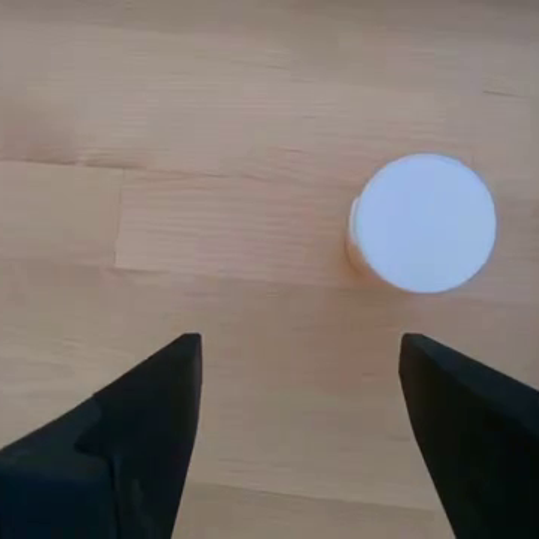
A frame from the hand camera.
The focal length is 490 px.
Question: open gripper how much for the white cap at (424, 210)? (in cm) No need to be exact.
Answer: About 4 centimetres.

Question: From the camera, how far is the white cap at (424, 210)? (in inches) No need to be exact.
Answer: About 6 inches.

